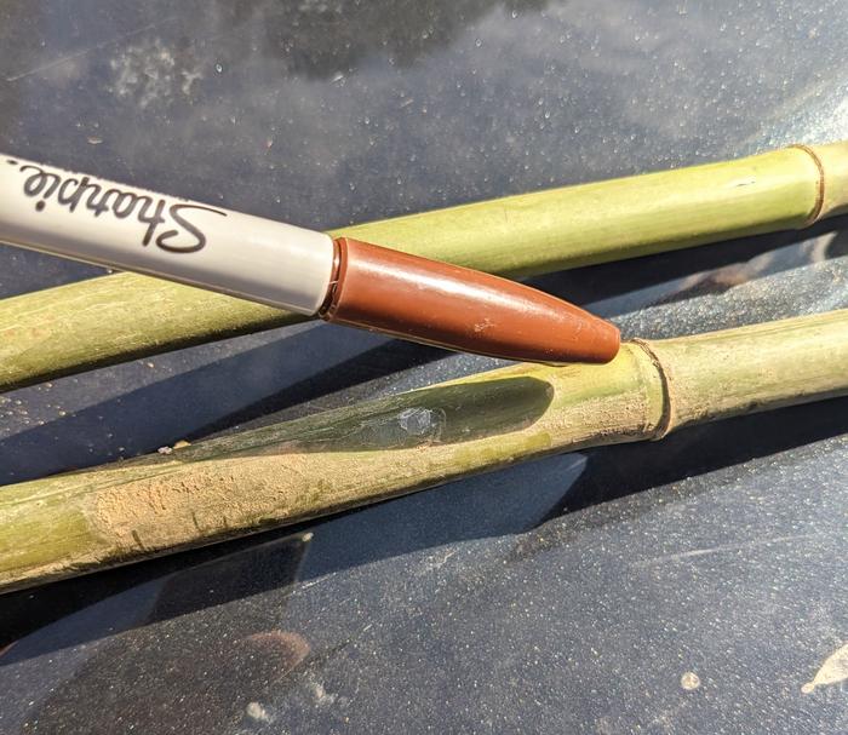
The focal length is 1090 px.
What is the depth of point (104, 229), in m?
0.156
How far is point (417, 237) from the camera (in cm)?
20.5
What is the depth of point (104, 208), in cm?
15.6
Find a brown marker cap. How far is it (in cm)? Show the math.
Pixel: (460, 308)
Edge pixels: (334, 279), (618, 346)
Apparent span = sqrt((618 - 334)**2 + (346 - 279)**2) = 292 px
Actual span ~ 4.4 cm
Depth = focal length * actual span / apparent span = 1090 * 4.4 / 292 = 16.4 cm
